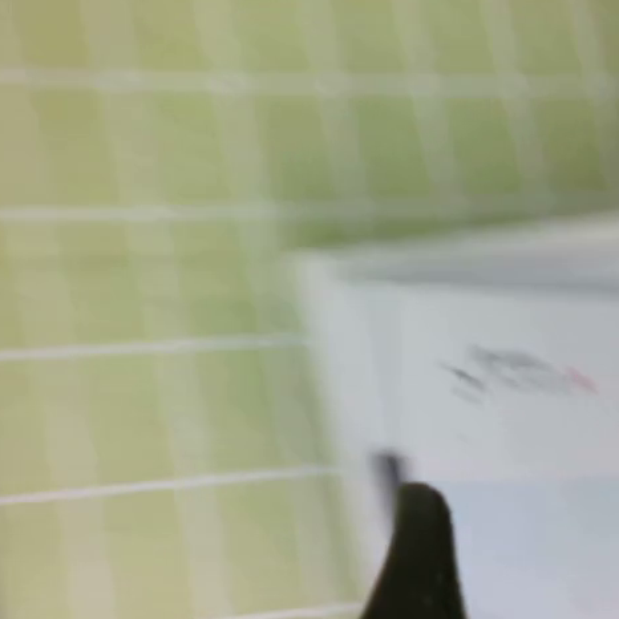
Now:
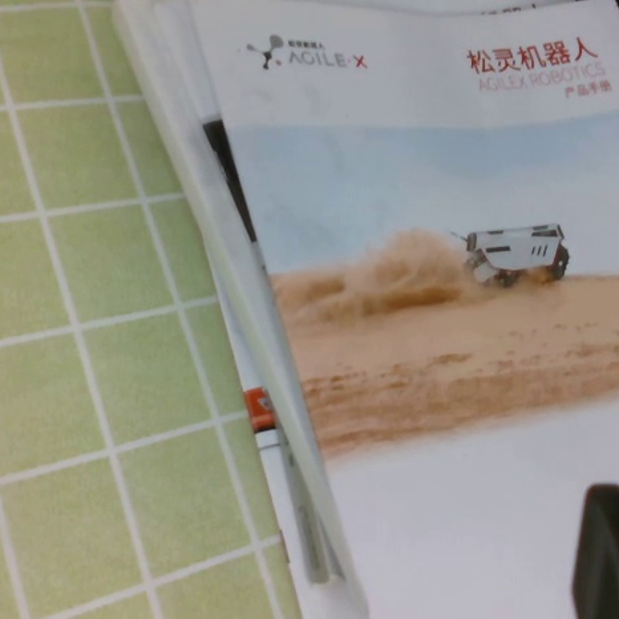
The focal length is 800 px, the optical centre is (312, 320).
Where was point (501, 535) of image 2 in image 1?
out of view
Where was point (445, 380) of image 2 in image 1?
out of view
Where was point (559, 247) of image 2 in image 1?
out of view
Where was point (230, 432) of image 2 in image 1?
out of view
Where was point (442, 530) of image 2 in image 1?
out of view
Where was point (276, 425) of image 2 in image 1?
out of view
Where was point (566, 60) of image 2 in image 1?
out of view
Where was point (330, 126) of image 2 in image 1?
[528, 479]
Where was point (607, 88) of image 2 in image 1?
out of view
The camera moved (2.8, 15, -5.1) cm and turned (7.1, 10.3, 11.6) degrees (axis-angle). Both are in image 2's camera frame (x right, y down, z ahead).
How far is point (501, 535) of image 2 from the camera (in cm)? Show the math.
In image 1: out of view, so can't triangulate
Depth by eye: about 27.9 cm
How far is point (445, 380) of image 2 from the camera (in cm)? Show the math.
In image 1: out of view, so can't triangulate
Depth by eye: about 29.2 cm
